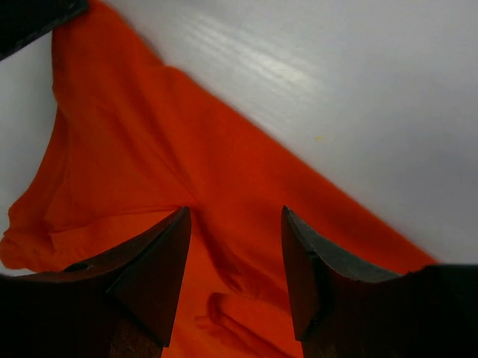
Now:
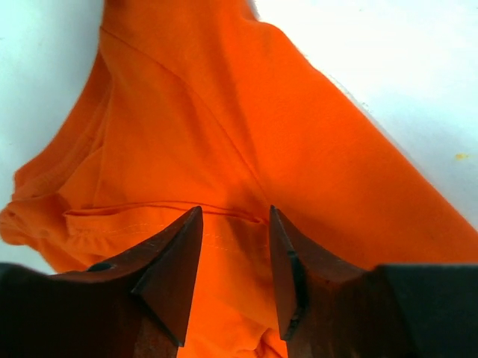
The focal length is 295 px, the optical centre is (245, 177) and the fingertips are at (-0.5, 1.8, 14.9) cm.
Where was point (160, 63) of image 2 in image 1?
[98, 106]
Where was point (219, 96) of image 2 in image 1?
[144, 125]
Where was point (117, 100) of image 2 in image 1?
[74, 139]
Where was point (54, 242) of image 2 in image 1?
[43, 258]
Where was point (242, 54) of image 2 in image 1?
[155, 92]
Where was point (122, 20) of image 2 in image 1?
[67, 80]
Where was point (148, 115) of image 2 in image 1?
[98, 147]
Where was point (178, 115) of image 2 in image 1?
[118, 142]
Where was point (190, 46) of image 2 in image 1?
[117, 92]
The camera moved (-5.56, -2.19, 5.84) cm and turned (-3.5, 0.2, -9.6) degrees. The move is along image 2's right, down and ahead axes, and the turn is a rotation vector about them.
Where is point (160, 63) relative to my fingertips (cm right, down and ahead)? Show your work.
Same point in image 1: (98, 106)
Lens distortion: small
With the camera's turn undone = (98, 106) rotated by (3.5, -0.2, 9.6) degrees = (110, 62)
Shift in x = 110 - 160 = -50 px
Pixels from centre = 110 - 245 = -135 px
Depth = (focal length * move right - pixels from centre * move ahead) / shift = (295 * (-5.56) - (-135) * 5.84) / (-50) = (-1640.2 - (-788.4)) / (-50) = -851.8 / (-50) = 17.0 cm
Right of the camera = (x - centre x) * depth / focal length = (160 - 245) * 17.0 / 295 = -4.9 cm
Down from the camera = (y - centre y) * depth / focal length = (63 - 177) * 17.0 / 295 = -6.6 cm
Offset = (right, down, depth) - fingertips = (-4.9, -6.6, 17.0) - (-0.5, 1.8, 14.9) = (-4.4, -8.4, 2.1) cm
Would the fingertips close on that exact spot? no
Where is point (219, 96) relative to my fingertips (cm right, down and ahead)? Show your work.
Same point in image 1: (144, 125)
Lens distortion: small
With the camera's turn undone = (144, 125) rotated by (3.5, -0.2, 9.6) degrees = (153, 90)
Shift in x = 153 - 219 = -66 px
Pixels from centre = 153 - 245 = -92 px
Depth = (focal length * move right - pixels from centre * move ahead) / shift = (295 * (-5.56) - (-92) * 5.84) / (-66) = (-1640.2 - (-537.28)) / (-66) = -1102.92 / (-66) = 16.7 cm
Right of the camera = (x - centre x) * depth / focal length = (219 - 245) * 16.7 / 295 = -1.5 cm
Down from the camera = (y - centre y) * depth / focal length = (96 - 177) * 16.7 / 295 = -4.6 cm
Offset = (right, down, depth) - fingertips = (-1.5, -4.6, 16.7) - (-0.5, 1.8, 14.9) = (-1.0, -6.4, 1.8) cm
Would the fingertips close on that exact spot? no
